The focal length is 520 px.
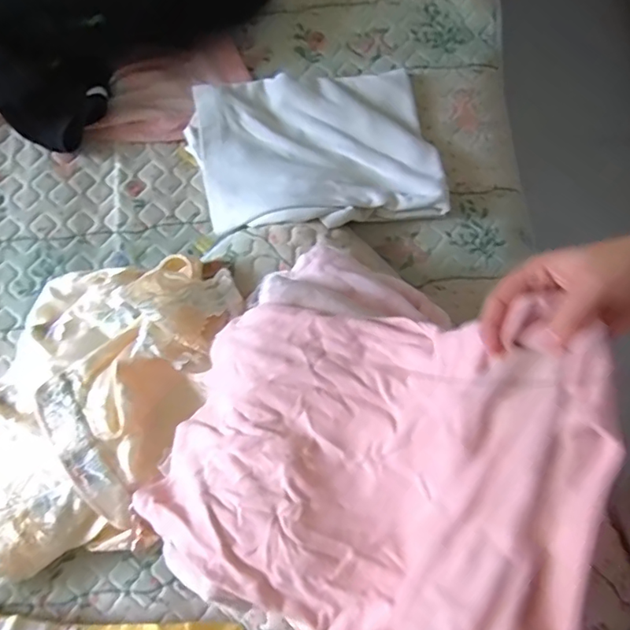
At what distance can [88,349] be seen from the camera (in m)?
0.62

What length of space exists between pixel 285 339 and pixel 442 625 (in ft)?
0.89

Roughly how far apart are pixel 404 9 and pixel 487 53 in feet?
0.48

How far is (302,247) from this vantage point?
657mm

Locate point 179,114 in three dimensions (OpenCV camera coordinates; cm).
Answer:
(-20.1, -29.9, 77.8)

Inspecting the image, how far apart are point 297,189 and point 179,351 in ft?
0.87

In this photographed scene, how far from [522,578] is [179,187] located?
0.64 metres

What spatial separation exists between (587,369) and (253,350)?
292 millimetres

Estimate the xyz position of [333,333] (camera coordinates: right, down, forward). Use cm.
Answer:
(1.7, 1.7, 49.2)

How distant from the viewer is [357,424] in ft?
1.52

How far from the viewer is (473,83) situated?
2.579 ft

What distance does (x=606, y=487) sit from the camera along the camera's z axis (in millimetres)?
311

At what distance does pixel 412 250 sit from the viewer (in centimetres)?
72.0

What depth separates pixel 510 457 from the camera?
0.33 metres

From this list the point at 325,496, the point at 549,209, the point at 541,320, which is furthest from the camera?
the point at 549,209

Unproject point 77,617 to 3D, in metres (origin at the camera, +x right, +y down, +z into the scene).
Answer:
(-0.277, 0.353, 0.609)

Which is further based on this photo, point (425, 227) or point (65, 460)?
point (425, 227)

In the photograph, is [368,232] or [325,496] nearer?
[325,496]

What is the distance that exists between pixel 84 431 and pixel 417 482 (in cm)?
35.5

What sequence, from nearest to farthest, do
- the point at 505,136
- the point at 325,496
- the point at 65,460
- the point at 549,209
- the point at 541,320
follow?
1. the point at 541,320
2. the point at 325,496
3. the point at 65,460
4. the point at 505,136
5. the point at 549,209

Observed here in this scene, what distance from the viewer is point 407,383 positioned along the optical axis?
457 millimetres

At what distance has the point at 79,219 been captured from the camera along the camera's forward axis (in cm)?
73.5
